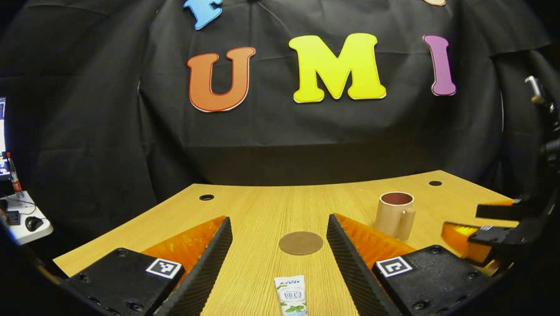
Q1. Camera distance of the surface at (215, 24) (inches)? Tell me briefly.
A1. Looks like 24.8 inches.

Q2. Estimate depth: the surface at (351, 142). Measure in inches. Tell me briefly.
A2. That's 26.1 inches.

Q3. How far does the surface at (382, 265) lie from the point of view of this shot (inches)? Tell me briefly.
A3. The camera is 2.9 inches from the surface at (382, 265).

